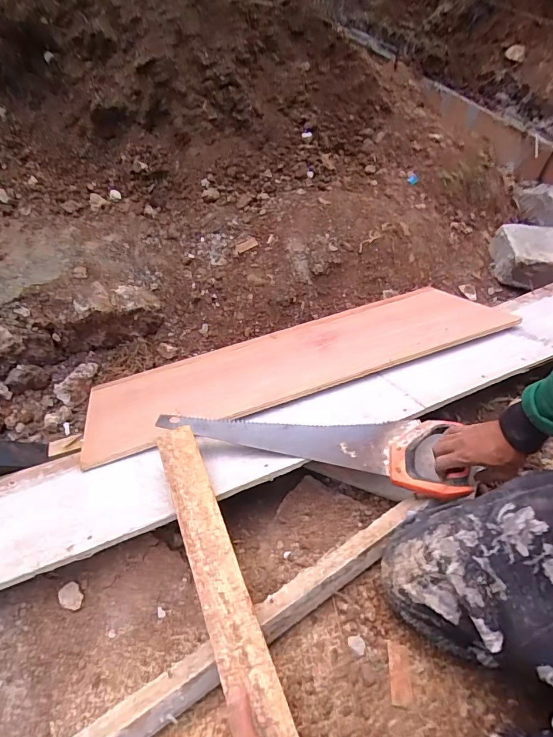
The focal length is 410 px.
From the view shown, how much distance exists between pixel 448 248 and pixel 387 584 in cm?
103.0

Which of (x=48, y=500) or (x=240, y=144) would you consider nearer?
(x=48, y=500)

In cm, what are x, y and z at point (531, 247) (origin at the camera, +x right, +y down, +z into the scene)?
(72.6, -34.5, 115.8)

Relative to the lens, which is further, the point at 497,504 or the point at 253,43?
the point at 253,43

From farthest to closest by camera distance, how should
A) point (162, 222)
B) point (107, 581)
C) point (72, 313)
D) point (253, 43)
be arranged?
point (253, 43) → point (162, 222) → point (72, 313) → point (107, 581)

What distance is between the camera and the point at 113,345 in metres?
0.994

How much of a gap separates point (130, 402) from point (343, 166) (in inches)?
42.36

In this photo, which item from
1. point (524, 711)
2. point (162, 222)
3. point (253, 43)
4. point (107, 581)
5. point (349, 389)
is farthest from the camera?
point (253, 43)

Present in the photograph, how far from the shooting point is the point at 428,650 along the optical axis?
1.794 feet

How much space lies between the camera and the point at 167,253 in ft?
3.529

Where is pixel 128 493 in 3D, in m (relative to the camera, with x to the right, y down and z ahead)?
(-0.234, 0.198, 0.643)

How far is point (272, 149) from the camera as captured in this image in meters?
1.334

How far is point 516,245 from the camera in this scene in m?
1.137

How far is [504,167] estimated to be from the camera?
1758 mm

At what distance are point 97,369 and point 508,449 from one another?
87.2 cm

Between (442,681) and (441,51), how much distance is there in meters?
2.670

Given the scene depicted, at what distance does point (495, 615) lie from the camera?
1.457 ft

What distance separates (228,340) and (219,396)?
0.279 metres

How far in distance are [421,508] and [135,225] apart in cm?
98.4

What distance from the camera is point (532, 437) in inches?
21.00

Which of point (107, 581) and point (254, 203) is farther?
point (254, 203)

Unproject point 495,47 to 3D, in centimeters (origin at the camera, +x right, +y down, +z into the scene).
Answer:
(105.2, -154.6, 195.6)

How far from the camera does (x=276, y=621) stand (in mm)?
528
